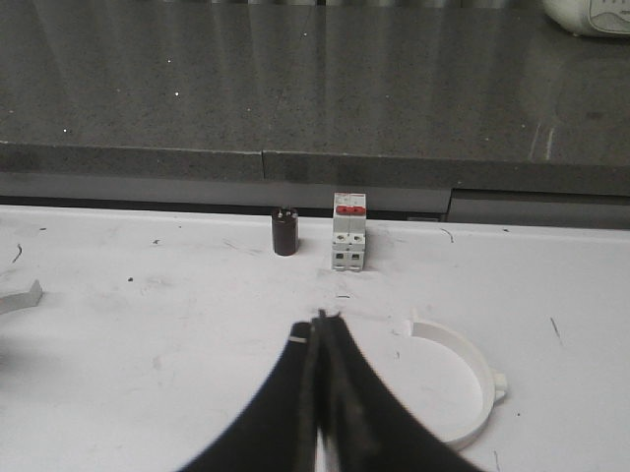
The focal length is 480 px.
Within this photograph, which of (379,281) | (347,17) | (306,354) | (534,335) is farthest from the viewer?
(347,17)

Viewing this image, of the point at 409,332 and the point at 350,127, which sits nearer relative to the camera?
the point at 409,332

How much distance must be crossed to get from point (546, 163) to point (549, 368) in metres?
0.222

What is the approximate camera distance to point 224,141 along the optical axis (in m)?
0.581

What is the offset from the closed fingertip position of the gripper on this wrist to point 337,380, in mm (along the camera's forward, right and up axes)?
(-31, 1, 5)

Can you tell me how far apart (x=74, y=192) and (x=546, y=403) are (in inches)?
22.98

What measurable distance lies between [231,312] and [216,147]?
0.643ft

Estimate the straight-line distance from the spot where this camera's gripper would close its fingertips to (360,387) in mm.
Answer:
35

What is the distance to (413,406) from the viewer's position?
1.363ft

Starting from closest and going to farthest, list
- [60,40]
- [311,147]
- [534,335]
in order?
[534,335]
[311,147]
[60,40]

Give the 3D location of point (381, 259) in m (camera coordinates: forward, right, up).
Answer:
(0.559, 0.080, -0.040)

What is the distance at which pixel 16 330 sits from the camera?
1.570ft

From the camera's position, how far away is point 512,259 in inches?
21.99

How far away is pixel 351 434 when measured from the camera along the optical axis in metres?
0.069

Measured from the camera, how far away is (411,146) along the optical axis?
22.36 inches

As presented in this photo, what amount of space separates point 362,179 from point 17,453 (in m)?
0.420

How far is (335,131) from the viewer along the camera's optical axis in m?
0.600

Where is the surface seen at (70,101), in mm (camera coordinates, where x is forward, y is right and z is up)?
(668, -330, 168)

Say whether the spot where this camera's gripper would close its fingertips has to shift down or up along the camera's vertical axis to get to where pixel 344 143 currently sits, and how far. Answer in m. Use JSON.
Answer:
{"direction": "up", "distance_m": 0.129}

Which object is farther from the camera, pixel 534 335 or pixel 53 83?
pixel 53 83

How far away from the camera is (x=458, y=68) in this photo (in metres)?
0.763

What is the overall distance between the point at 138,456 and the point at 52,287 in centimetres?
23.2

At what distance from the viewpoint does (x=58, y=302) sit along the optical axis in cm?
50.8

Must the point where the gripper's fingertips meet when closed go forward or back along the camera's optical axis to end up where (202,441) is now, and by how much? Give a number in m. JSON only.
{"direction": "forward", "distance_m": 0.274}

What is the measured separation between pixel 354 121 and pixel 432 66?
237mm

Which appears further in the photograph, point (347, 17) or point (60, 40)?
point (347, 17)

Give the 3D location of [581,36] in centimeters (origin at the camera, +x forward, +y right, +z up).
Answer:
(87.8, 48.4, 33.8)
